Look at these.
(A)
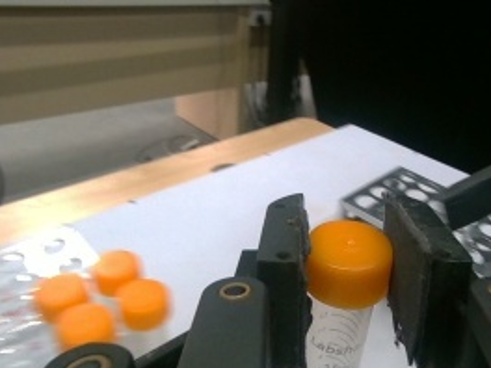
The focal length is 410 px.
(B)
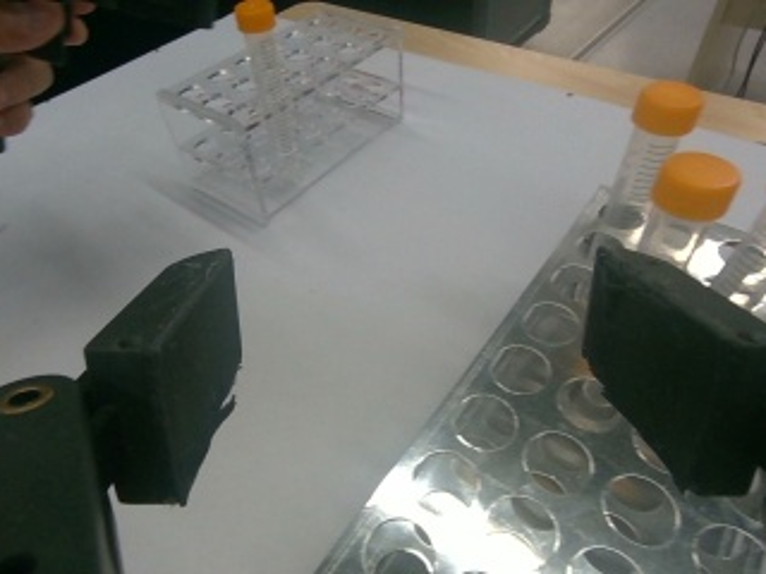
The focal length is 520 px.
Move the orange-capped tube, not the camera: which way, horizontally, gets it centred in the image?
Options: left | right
left
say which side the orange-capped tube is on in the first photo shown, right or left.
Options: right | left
left
